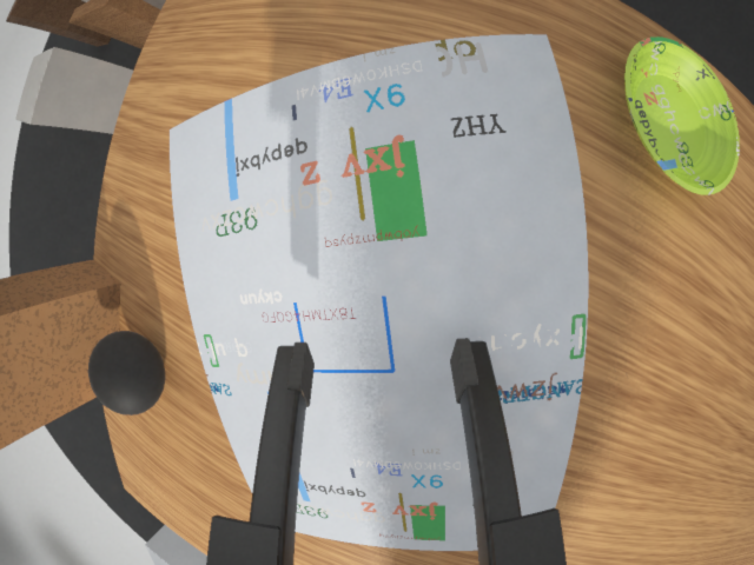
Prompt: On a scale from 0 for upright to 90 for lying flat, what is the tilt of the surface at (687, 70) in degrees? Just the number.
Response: 38

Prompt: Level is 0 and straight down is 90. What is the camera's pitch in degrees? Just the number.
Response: 73

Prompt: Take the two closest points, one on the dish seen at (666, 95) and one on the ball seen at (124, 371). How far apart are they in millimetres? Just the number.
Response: 273

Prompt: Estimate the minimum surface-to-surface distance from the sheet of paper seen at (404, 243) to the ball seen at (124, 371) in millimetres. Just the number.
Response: 32

